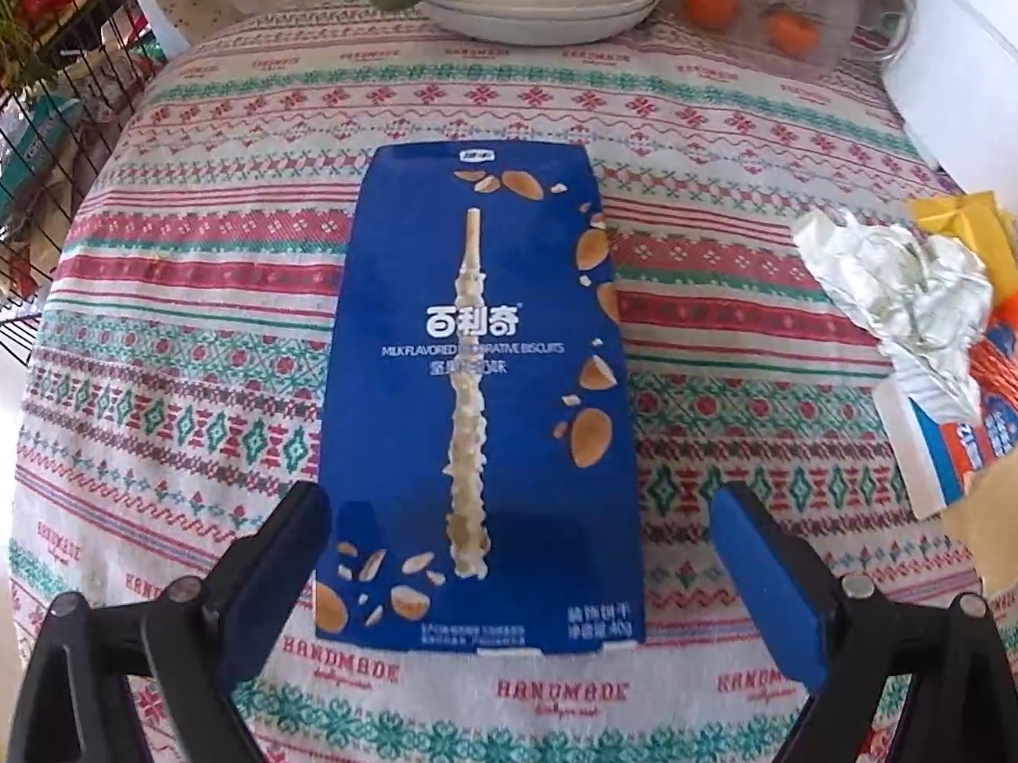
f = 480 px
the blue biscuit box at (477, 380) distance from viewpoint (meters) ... 0.133
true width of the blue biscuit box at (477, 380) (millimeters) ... 86
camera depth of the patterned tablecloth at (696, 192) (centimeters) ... 19.7
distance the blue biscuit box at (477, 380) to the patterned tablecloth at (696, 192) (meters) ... 0.138
